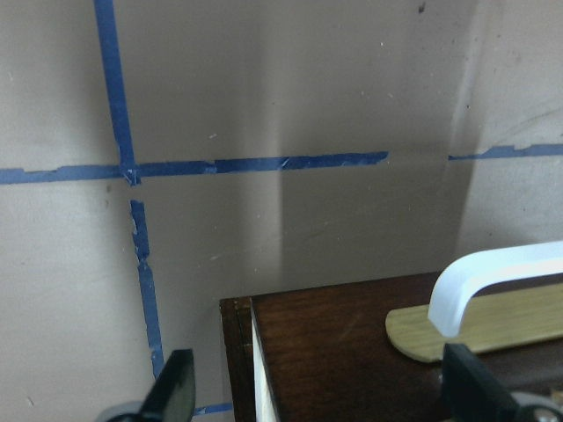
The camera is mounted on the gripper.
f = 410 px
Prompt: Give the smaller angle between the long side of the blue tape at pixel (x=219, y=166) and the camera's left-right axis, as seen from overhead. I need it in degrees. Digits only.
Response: 1

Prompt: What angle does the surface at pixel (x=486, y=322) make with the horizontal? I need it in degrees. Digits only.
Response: 84

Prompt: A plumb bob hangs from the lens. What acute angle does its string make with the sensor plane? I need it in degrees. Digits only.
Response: 62

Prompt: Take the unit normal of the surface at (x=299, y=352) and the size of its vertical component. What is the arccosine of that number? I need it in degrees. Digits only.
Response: 90

